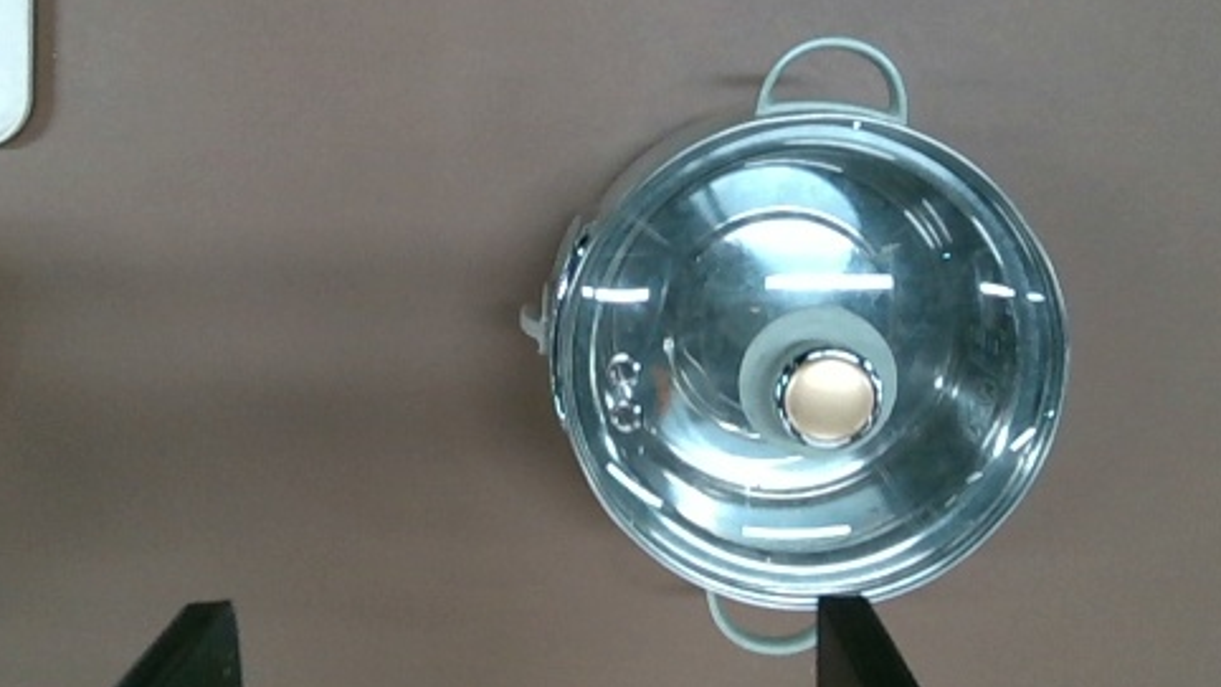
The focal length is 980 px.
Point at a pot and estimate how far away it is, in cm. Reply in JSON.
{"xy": [816, 391], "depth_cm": 41.6}
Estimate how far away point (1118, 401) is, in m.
0.59
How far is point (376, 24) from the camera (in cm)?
58.5
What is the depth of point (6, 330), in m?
0.62
